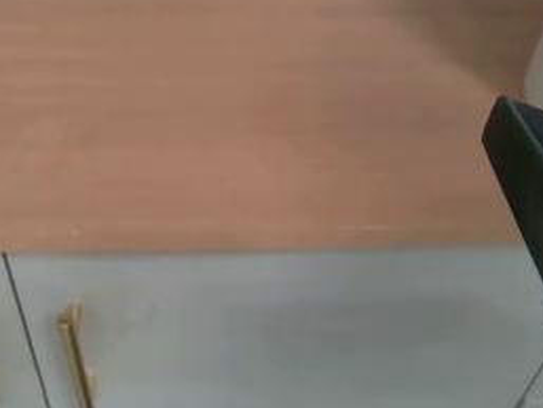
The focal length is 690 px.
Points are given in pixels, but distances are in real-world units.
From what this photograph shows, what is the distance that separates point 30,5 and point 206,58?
17.3cm

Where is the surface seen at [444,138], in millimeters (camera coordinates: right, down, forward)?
(116, -45, 484)

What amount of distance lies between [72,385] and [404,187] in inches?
12.30

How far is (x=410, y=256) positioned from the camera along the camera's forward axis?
1.450 feet

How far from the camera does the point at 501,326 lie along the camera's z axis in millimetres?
536

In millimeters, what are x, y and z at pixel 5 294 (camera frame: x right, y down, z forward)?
(-178, 61, 445)

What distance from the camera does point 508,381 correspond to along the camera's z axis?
0.61 metres

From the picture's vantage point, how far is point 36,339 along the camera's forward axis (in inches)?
19.43

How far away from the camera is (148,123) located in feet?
1.53

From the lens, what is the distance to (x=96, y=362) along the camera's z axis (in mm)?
530

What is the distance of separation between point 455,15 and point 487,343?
0.899 ft

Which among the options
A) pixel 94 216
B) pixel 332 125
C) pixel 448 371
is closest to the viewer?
pixel 94 216

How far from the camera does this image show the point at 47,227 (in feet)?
1.29

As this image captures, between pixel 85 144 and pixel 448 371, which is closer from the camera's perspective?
pixel 85 144

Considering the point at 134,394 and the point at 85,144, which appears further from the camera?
the point at 134,394

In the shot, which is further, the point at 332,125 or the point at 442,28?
the point at 442,28

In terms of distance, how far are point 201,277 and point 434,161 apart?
17.0 cm

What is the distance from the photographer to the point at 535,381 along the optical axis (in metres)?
0.61

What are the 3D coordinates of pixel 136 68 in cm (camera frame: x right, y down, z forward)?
(-10.4, -10.3, 51.1)

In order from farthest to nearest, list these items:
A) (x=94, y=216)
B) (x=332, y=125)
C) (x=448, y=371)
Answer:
(x=448, y=371)
(x=332, y=125)
(x=94, y=216)

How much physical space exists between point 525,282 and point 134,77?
0.31 meters

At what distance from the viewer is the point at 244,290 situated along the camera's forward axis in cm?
46.0

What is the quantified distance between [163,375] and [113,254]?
0.567 feet
